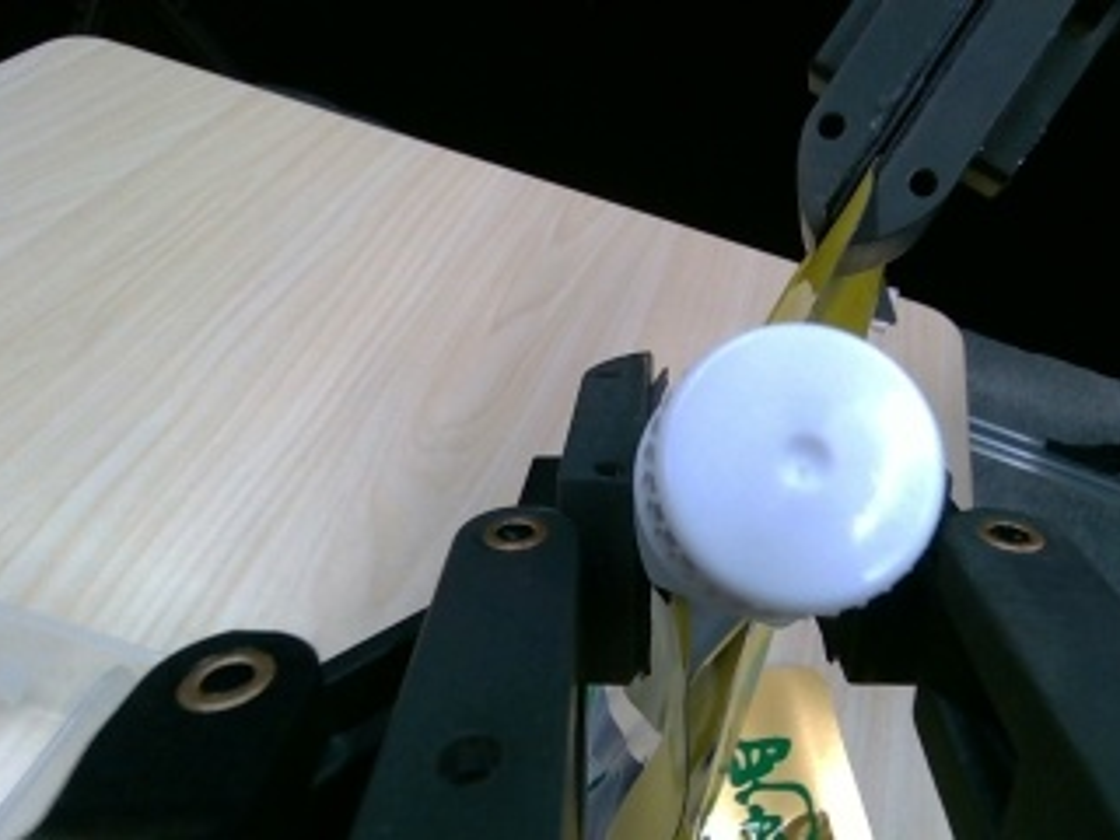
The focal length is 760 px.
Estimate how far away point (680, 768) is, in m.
0.119
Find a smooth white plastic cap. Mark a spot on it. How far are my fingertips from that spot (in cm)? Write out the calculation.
Where the fingertips would meet: pixel (737, 463), depth ≈ 11.2 cm
Smooth white plastic cap: pixel (789, 477), depth ≈ 7.1 cm
Ahead = object depth - fingertip depth = 7.1 - 11.2 = -4.1 cm
Right of the fingertips ≈ 0.1 cm
Down from the fingertips ≈ -0.1 cm
Total distance = sqrt(ahead^2 + right^2 + down^2) = sqrt((-4.1)^2 + 0.1^2 + (-0.1)^2) = 4.1 cm
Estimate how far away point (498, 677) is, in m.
0.058
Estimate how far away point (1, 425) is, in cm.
29.5
